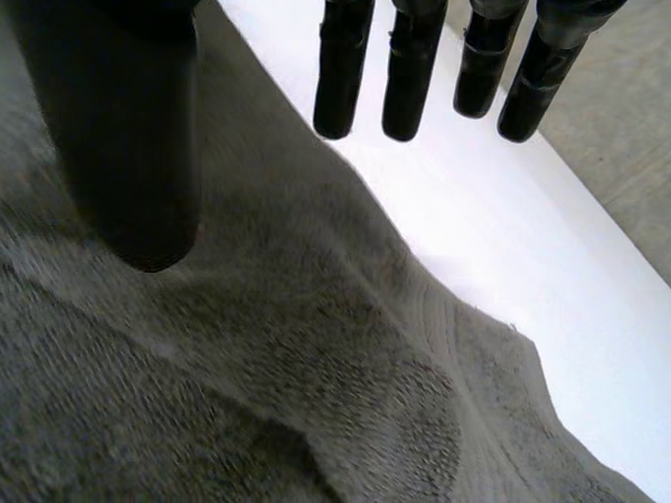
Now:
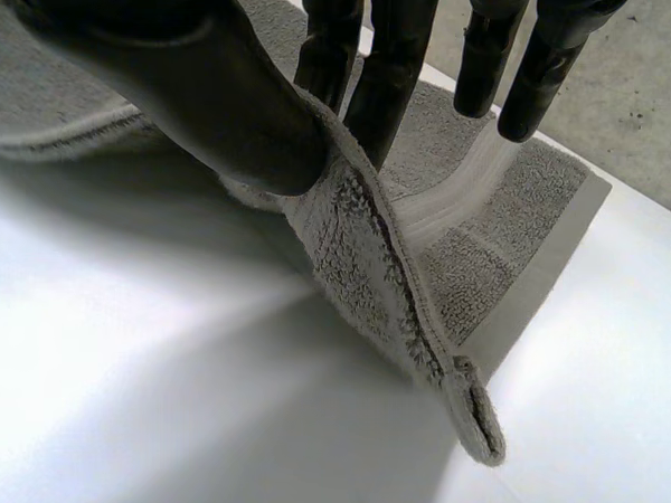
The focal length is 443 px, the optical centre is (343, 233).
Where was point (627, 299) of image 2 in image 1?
out of view
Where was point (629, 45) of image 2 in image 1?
out of view
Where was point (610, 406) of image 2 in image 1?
out of view
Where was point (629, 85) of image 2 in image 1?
out of view
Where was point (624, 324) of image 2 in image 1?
out of view
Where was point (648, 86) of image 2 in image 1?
out of view
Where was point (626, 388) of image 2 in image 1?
out of view
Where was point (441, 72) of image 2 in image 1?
[569, 167]
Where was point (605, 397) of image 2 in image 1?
out of view
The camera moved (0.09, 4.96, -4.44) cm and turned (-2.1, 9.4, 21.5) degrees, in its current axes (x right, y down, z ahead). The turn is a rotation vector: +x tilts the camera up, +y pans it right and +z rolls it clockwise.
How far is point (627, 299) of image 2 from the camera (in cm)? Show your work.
Match in image 1: out of view, so can't triangulate
Estimated depth ≈ 36.8 cm
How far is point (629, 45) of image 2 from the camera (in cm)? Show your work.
Match in image 1: out of view, so can't triangulate
Estimated depth ≈ 54.1 cm
